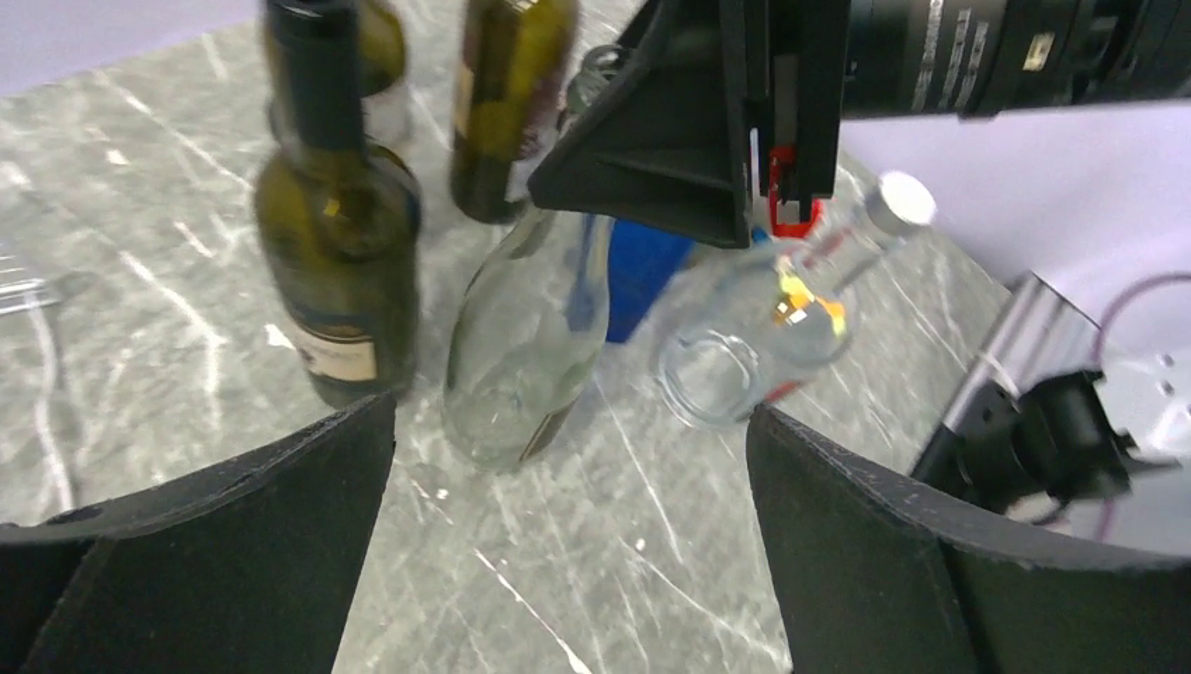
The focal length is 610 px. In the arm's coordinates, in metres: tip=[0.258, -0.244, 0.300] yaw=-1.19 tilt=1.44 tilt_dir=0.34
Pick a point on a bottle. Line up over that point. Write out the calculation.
Bottle: pixel (336, 204)
Going straight down, the gripper lands at: (466, 590)
Gap right in the image: about -0.085 m
Gap up in the image: about 0.114 m
Image right, in the arm's axes = (cos(yaw), sin(yaw)) = (cos(-1.19), sin(-1.19)) = (0.372, -0.928)
Image up, in the arm's axes = (-sin(yaw), cos(yaw)) = (0.928, 0.372)
Move = gap right * image right + gap up * image up = -0.085 * (0.372, -0.928) + 0.114 * (0.928, 0.372) = (0.074, 0.121) m
Target = tip + move = (0.258, -0.244) + (0.074, 0.121) = (0.332, -0.123) m
Length of the move = sqrt(0.074^2 + 0.121^2) = 0.142 m
Lined up before moving (within 0.02 m)? 0.142 >= 0.02, so no
